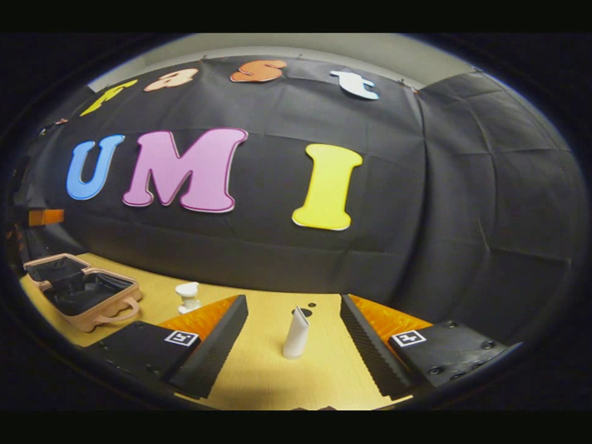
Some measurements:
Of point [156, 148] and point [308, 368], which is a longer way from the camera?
Point [156, 148].
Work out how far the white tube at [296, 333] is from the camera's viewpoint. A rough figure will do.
~262 millimeters.
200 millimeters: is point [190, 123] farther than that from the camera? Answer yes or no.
Yes.
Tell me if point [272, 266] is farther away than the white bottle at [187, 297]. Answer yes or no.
Yes.
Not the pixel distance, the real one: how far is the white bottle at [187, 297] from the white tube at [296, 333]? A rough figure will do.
~198 millimeters.
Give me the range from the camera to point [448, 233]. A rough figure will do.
~507 millimeters.
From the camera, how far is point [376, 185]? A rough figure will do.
~540 millimeters.
